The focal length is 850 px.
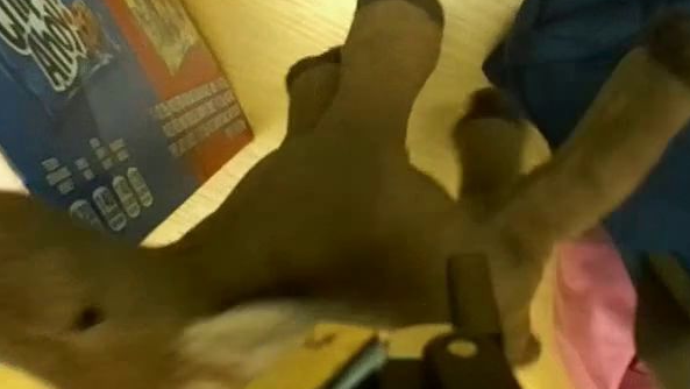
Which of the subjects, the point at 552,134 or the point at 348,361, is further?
the point at 552,134

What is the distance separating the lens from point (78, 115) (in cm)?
26.4

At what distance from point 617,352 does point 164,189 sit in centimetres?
21.8

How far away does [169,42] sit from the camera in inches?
14.68

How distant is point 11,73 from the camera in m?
0.24

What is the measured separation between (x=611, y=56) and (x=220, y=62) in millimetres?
203

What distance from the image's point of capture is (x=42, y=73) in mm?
256

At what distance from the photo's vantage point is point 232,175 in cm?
44.8

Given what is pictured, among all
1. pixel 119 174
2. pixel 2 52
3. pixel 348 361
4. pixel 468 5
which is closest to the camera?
pixel 348 361

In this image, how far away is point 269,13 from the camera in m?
0.43

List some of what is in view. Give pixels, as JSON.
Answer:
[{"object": "toy", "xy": [343, 211]}]

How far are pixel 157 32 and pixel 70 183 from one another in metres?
0.14

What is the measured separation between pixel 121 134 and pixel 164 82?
66 millimetres

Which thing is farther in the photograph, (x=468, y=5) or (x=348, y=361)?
(x=468, y=5)

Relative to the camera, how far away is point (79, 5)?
304 millimetres

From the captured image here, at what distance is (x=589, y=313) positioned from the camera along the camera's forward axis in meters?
0.39

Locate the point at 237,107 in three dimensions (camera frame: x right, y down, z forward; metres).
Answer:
(-0.052, -0.043, 0.431)

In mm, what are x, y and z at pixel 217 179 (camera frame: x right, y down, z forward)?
(-65, -7, 449)
